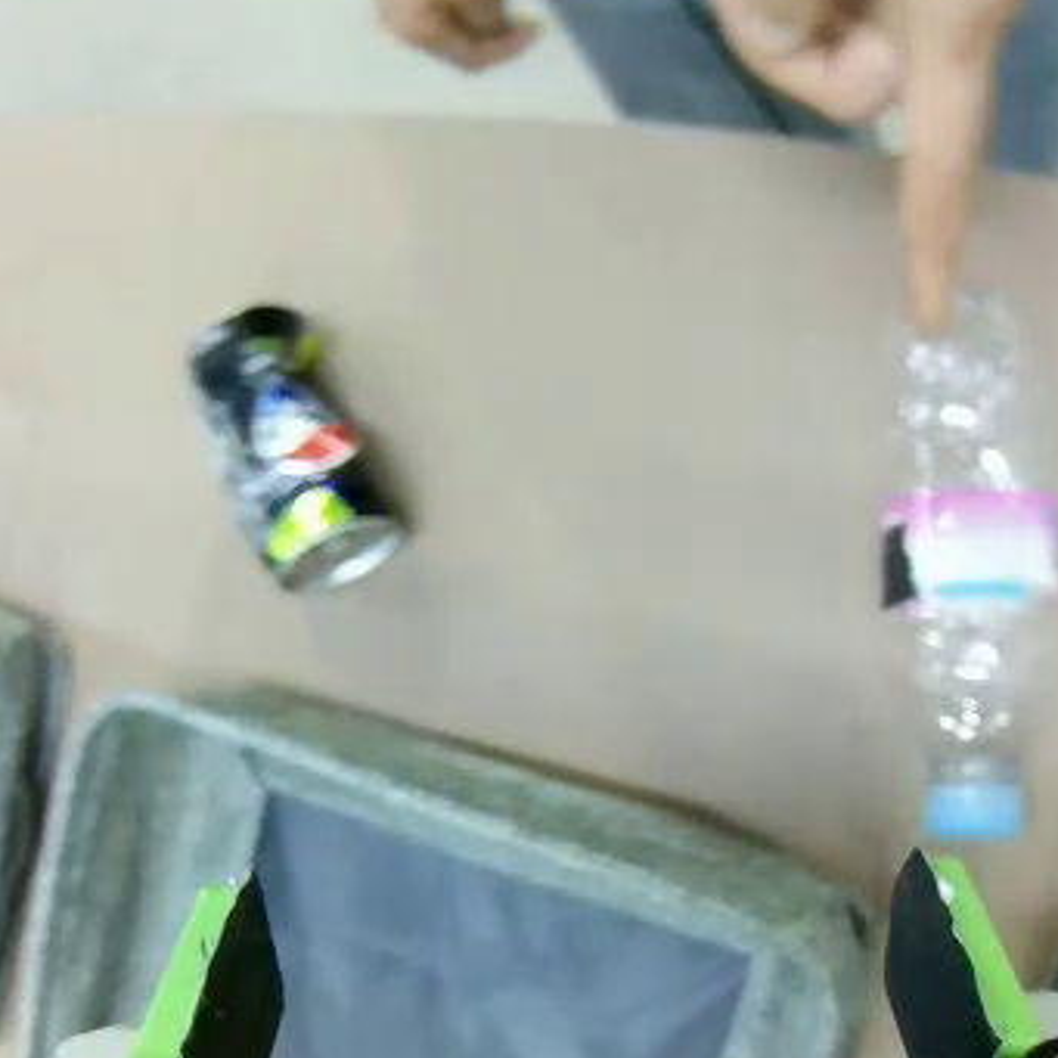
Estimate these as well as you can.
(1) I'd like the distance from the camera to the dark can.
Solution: Looks like 419mm.
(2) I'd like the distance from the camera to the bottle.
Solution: Looks like 313mm.
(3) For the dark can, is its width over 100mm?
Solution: no
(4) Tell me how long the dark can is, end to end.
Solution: Approximately 115mm.
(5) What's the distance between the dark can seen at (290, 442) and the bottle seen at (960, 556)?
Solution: Estimated: 241mm.
